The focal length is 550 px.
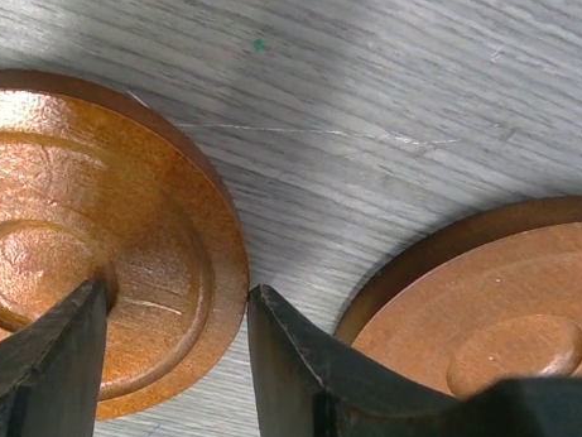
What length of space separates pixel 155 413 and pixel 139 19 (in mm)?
131

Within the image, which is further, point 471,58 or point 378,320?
point 378,320

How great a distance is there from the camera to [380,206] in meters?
0.147

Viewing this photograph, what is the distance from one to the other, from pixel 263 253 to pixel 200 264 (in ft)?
0.065

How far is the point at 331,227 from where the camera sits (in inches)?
5.84

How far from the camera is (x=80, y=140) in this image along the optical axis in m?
0.113

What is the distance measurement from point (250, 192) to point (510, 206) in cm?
6.8

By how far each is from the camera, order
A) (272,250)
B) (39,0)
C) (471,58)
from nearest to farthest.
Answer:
1. (39,0)
2. (471,58)
3. (272,250)

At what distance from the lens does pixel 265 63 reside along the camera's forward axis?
0.393 feet

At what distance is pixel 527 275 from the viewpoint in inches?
6.07

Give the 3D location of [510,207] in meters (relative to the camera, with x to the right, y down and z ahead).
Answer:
(0.055, -0.003, 0.152)

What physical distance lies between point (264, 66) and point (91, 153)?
42 millimetres

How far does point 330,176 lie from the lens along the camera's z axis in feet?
0.456

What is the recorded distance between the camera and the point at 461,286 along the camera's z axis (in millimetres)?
152

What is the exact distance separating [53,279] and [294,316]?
0.065 meters

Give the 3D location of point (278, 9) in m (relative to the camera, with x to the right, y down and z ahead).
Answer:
(-0.003, -0.043, 0.114)

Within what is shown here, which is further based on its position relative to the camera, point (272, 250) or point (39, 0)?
point (272, 250)

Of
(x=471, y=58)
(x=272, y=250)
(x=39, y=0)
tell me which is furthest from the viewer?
(x=272, y=250)

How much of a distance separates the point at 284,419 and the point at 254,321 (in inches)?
1.60

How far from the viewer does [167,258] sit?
13.4 cm

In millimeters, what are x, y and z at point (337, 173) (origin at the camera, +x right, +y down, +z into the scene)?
(11, -11, 139)

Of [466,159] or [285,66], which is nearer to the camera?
[285,66]

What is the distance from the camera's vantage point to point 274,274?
154 millimetres
